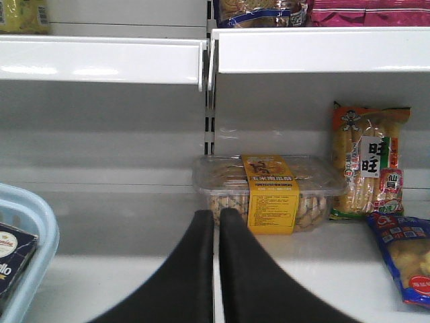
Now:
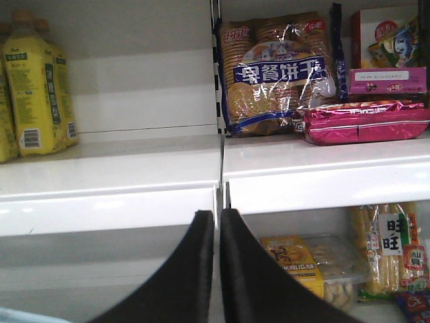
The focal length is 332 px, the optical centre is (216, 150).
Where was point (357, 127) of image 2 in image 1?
[364, 11]
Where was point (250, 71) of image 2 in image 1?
out of view
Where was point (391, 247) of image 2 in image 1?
[369, 169]
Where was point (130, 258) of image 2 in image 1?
[105, 165]
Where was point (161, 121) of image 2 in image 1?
[144, 17]
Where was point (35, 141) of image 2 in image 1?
[0, 16]
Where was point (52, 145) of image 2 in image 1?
[18, 23]
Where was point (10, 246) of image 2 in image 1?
out of view
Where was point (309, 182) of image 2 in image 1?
[309, 44]
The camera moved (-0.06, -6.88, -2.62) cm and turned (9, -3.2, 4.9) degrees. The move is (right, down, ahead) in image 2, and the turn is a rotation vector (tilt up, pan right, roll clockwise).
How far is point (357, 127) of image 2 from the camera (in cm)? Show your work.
Same point in image 1: (364, 11)
Lens distortion: small
With the camera's turn undone = (364, 11) rotated by (-9, 3.2, -4.9) degrees = (368, 54)
Parallax in y = 54 − 127 = -73 px
Pixels from centre = 54 − 150 = -96 px
Depth = (focal length × move down − pixels from centre × move ahead) ÷ parallax = (332 × (-6.88) − (-96) × (-2.62)) ÷ (-73) = (-2284.16 − 251.52) ÷ (-73) = -2535.68 ÷ (-73) = 34.7 cm
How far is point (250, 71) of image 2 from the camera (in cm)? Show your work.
Same point in image 1: out of view, so can't triangulate
Depth by eye ≈ 51.7 cm
